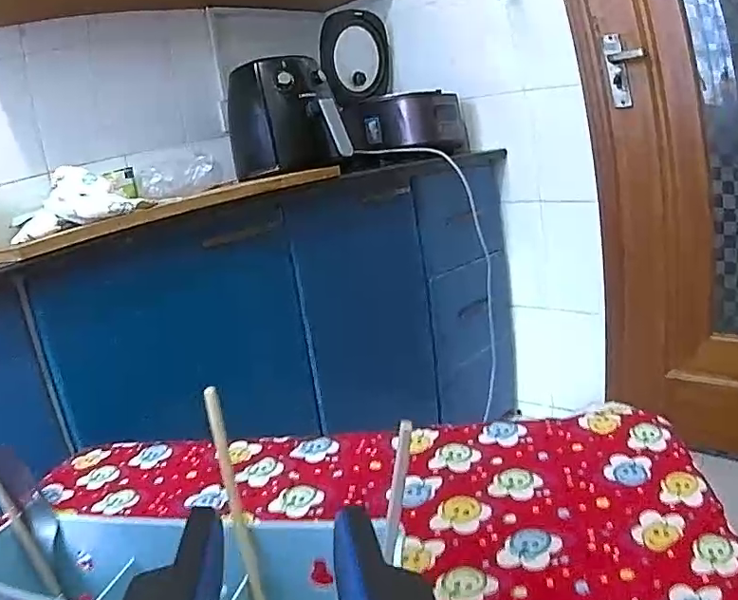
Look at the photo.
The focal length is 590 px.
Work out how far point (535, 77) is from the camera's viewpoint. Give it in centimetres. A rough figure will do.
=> Roughly 141 cm.
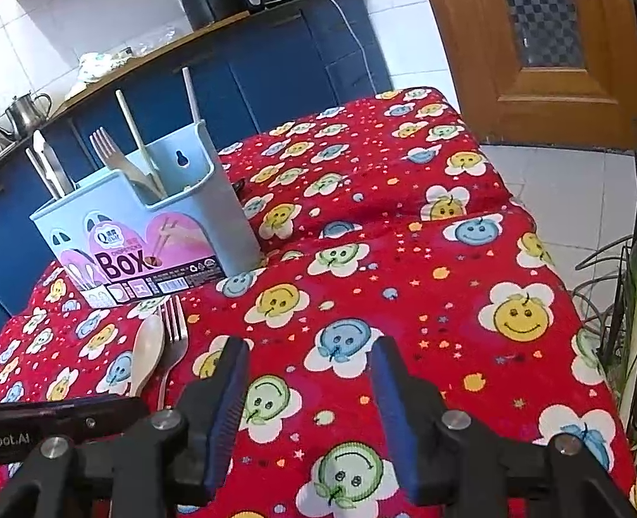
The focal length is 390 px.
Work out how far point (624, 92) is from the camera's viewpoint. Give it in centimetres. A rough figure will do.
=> Roughly 95 cm.
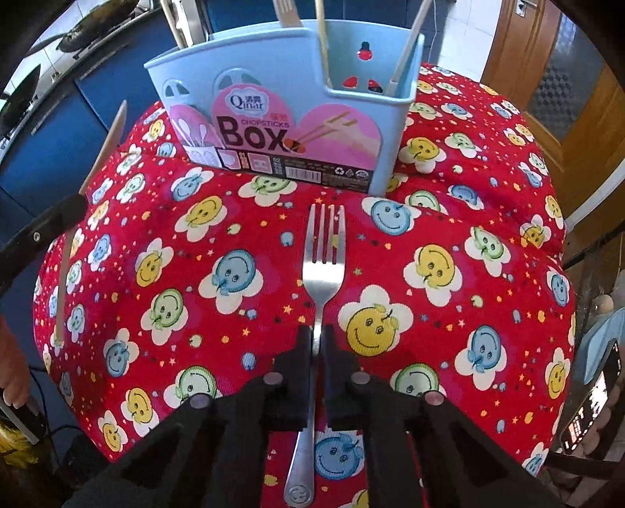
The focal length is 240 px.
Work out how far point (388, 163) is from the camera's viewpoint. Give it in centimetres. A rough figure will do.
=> Roughly 14 cm.
